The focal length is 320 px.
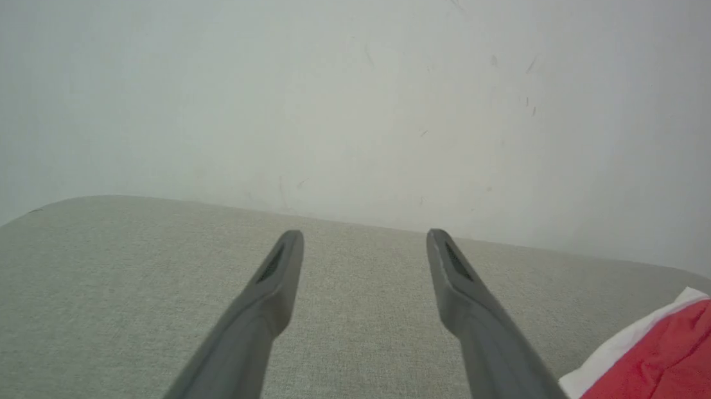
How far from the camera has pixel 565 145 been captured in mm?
554

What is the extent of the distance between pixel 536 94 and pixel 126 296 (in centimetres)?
61.0

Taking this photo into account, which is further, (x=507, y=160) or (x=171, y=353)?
(x=507, y=160)

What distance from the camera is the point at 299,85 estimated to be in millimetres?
514

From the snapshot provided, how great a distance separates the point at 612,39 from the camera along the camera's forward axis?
1.554 feet

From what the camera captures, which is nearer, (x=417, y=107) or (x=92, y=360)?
(x=92, y=360)

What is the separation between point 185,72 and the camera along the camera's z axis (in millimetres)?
507

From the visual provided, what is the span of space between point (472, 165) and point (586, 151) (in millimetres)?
218

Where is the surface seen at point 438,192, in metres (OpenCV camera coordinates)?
(0.158, -0.013, 0.597)

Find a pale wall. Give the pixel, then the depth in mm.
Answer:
[377, 67], 500 mm

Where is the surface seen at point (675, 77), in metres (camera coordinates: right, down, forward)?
(0.562, -0.214, 0.498)

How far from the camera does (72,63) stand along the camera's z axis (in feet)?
1.639

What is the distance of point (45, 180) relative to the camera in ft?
1.921

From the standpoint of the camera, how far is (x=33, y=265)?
296 mm

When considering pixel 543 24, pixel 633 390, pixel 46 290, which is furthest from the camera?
pixel 543 24

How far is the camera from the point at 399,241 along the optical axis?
1.372ft

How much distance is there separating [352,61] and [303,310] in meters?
0.385

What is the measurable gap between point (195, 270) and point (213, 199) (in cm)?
32.1
